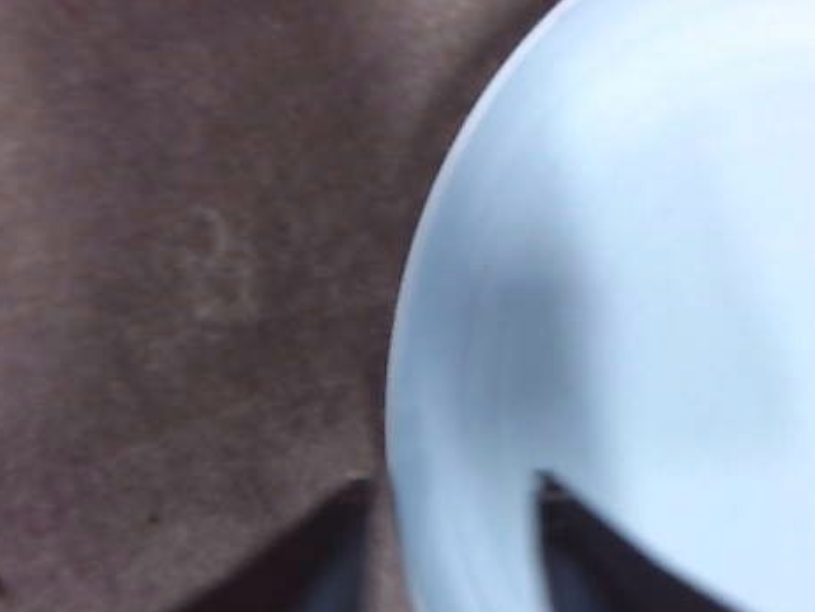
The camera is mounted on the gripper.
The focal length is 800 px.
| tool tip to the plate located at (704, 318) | 7.3 cm |
